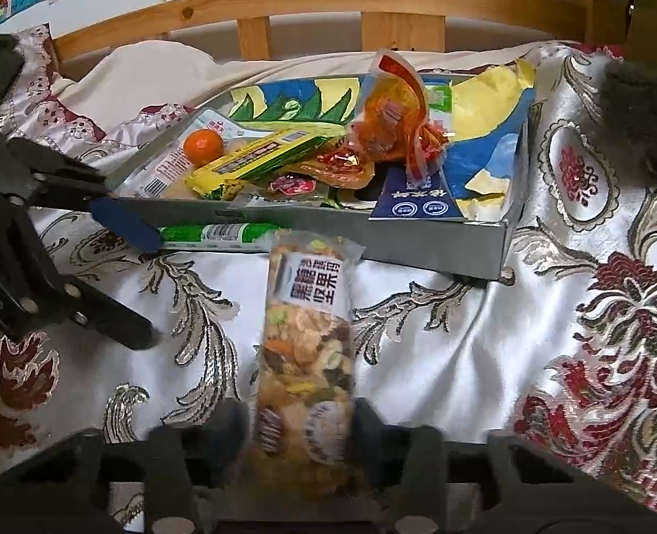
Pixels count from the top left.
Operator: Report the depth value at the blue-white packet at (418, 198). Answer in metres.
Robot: 0.203 m
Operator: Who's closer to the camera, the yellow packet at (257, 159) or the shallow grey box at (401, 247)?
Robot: the shallow grey box
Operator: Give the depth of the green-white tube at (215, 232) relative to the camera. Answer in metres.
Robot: 0.256 m
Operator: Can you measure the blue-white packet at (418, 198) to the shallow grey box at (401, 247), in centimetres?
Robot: 2.8 cm
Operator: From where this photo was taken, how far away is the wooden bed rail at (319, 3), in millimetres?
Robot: 514 mm
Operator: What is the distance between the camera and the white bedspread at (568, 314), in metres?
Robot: 0.178 m
